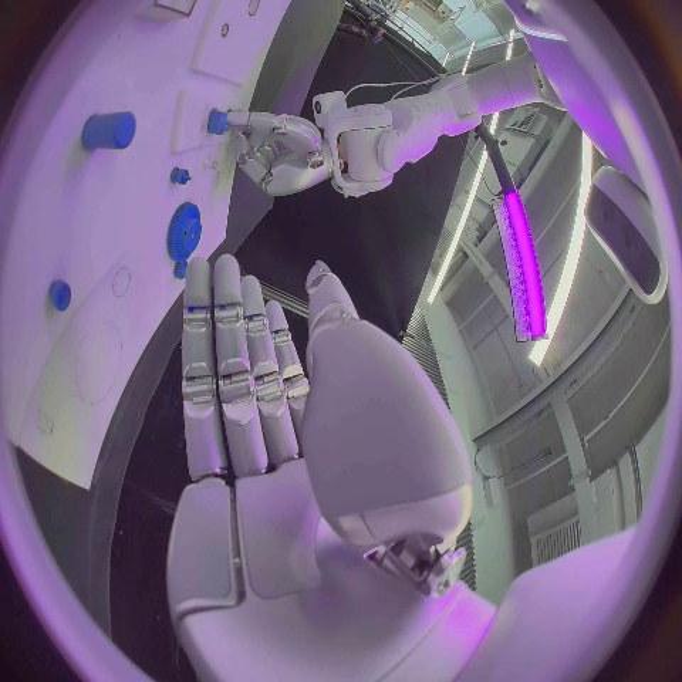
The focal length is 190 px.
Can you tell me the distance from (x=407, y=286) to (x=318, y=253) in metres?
0.682

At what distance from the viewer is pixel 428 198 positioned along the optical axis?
1.081 metres

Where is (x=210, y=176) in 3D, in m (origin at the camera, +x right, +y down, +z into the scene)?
(-0.179, -0.191, 0.206)

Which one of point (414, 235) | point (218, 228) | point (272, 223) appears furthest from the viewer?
point (414, 235)

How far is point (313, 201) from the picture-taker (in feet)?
3.051

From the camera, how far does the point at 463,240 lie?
224.0 centimetres

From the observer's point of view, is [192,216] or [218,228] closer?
[192,216]

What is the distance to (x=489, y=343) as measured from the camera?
92.04 inches

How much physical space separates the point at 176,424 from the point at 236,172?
2.496ft

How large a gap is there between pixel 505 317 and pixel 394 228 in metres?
2.414

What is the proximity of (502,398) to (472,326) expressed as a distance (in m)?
1.029

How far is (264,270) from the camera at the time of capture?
1013mm

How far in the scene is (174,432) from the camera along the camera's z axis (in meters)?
0.572

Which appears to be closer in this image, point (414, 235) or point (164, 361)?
point (164, 361)

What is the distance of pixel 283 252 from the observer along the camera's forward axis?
100.8cm

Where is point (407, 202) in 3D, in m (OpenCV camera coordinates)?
(0.469, -0.712, 1.059)

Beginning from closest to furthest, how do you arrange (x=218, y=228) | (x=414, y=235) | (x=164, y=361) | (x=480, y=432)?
(x=164, y=361), (x=218, y=228), (x=414, y=235), (x=480, y=432)

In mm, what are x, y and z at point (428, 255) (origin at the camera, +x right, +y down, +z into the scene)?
(694, -506, 1258)

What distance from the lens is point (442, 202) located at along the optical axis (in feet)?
3.663

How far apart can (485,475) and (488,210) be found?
10.588 ft

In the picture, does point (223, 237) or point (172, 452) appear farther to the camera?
point (172, 452)

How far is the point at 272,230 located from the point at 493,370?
116.79 inches

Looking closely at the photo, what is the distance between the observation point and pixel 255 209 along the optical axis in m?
0.503
